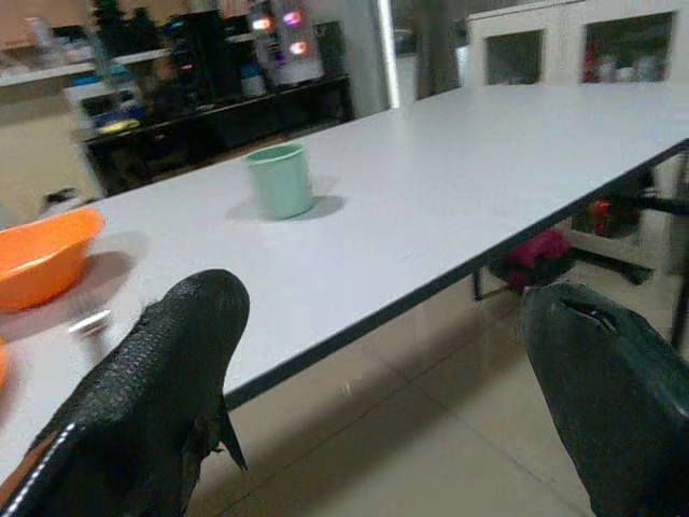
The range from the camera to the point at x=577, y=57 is 122.5 cm.
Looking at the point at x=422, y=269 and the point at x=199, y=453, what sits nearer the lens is the point at x=199, y=453.
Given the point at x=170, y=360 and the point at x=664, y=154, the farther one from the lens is the point at x=664, y=154.
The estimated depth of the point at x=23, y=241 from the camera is 52.5 cm.
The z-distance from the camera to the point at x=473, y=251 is 39.6 cm.
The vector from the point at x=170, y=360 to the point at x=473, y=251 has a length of 35.8 cm.
